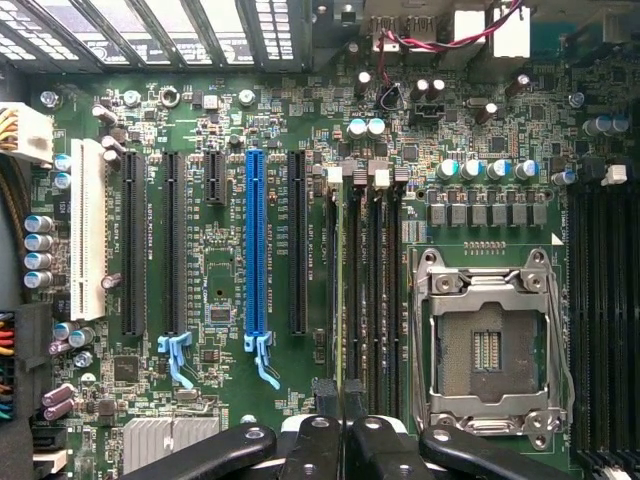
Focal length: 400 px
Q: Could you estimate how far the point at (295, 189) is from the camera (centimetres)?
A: 19.4
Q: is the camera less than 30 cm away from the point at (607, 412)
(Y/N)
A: Y
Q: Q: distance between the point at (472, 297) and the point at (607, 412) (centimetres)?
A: 9.2
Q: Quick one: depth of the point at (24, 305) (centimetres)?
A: 18.3
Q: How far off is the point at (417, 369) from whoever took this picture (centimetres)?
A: 19.8
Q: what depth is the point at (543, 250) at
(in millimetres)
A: 202
